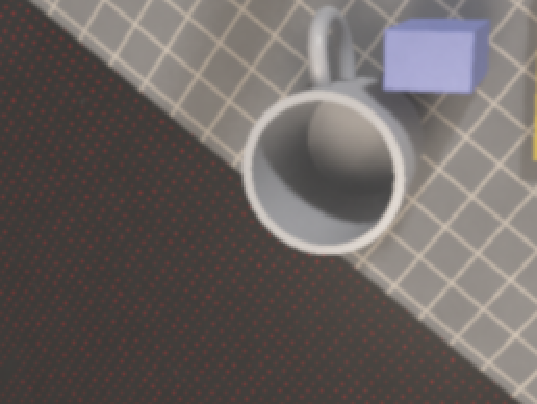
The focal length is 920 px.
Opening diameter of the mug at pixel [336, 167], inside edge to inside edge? 2.9 inches.
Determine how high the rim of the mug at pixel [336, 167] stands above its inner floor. 3.4 inches.
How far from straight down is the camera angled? 24 degrees.
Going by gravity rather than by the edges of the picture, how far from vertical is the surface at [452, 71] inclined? 90 degrees.
